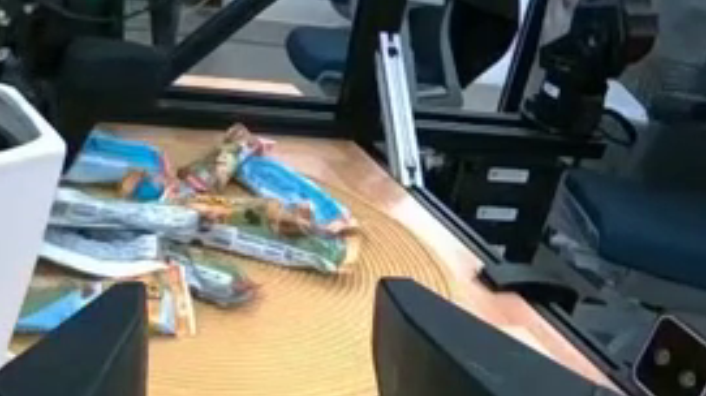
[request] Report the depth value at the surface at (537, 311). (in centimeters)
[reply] 59.3 centimeters
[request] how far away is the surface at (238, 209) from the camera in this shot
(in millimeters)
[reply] 579 millimeters
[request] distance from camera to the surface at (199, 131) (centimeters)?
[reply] 79.2 centimeters
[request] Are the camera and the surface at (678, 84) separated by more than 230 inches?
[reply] no
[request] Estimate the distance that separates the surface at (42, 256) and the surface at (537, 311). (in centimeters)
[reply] 32.5 centimeters
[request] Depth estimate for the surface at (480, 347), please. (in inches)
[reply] 3.4 inches
